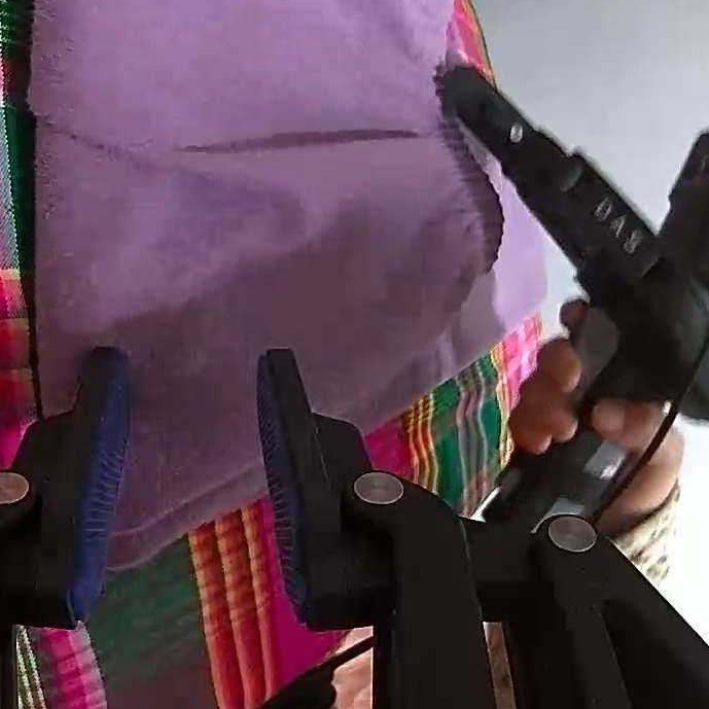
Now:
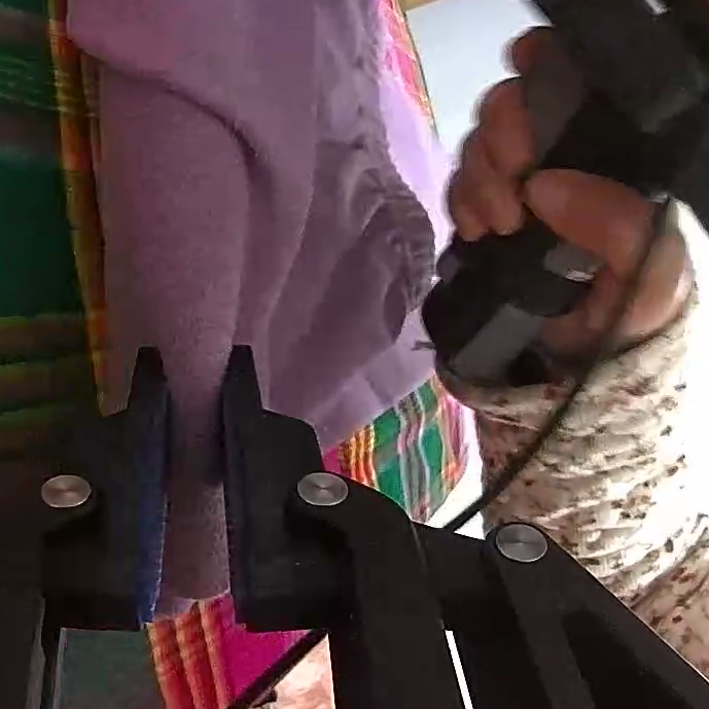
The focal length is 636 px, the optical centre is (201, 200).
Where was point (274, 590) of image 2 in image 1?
on the gripper
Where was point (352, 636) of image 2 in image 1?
on the gripper
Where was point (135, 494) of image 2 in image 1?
on the gripper
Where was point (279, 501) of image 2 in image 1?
on the gripper
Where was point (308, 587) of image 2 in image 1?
on the gripper
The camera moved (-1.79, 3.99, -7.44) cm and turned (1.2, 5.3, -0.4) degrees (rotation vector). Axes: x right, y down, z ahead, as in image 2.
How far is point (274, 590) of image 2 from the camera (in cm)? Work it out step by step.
Same point in image 1: it moves with the camera, so can't triangulate
Depth by eye ≈ 6.6 cm
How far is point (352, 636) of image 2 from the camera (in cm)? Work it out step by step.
Same point in image 1: it moves with the camera, so can't triangulate
Depth by eye ≈ 5.6 cm
